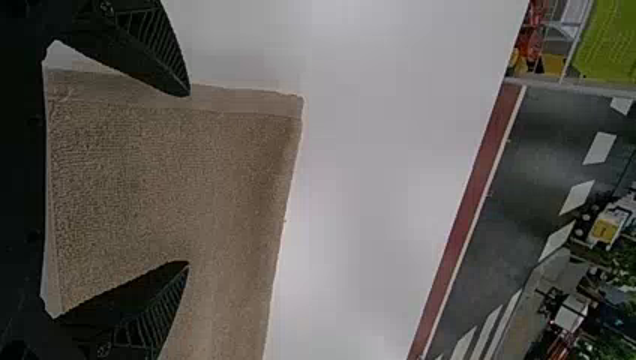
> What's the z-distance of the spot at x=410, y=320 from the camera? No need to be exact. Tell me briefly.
Roughly 23 inches from the viewpoint.
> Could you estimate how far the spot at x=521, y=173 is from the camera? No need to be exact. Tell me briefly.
Roughly 132 inches from the viewpoint.
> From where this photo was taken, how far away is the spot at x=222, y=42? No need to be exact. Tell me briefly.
I'd say 8 inches.
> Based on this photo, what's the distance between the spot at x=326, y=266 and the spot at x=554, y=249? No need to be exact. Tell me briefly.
It's about 299 inches.
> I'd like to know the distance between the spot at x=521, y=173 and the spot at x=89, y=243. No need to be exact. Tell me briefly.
It comes to 153 inches.
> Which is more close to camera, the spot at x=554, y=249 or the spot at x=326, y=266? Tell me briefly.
That would be the spot at x=326, y=266.
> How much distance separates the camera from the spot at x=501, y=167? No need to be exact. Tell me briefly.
Somewhere near 116 inches.
